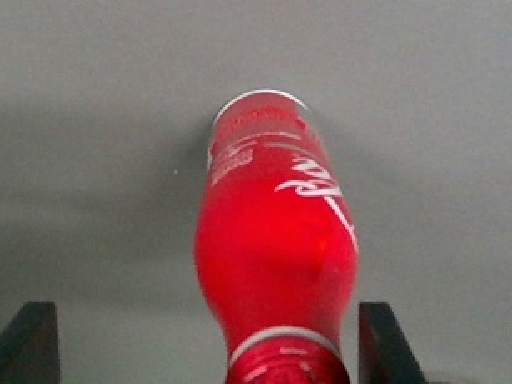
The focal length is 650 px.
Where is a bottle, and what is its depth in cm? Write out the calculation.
Pixel: (274, 241)
Endpoints: (202, 288), (352, 288)
Apparent size = 352 - 202 = 150 px
Physical size ≈ 4.5 cm
Distance from the camera = focal length × physical size / apparent size = 650 × 4.5 / 150 = 19.5 cm
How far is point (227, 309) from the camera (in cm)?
18.0
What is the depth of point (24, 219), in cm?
31.8
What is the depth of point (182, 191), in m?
0.316
